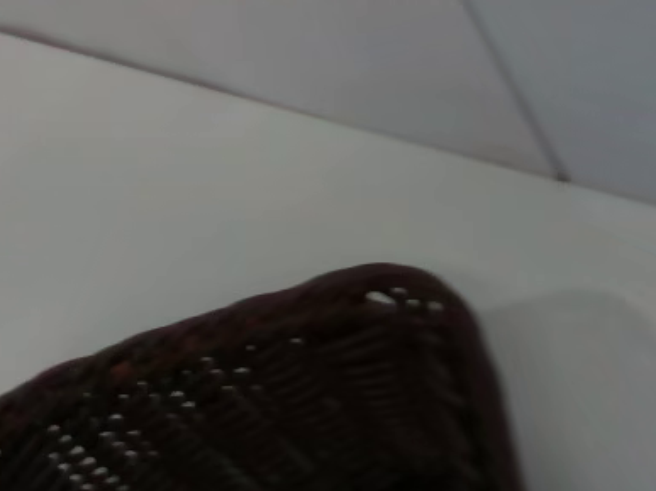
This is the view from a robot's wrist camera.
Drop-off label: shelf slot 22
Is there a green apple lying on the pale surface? No, there is no apple on the pale surface.
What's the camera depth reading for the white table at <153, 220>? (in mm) 502
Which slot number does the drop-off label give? Slot 22
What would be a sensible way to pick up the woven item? Grip it gently by its rim.
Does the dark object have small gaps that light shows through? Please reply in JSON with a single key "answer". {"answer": "yes"}
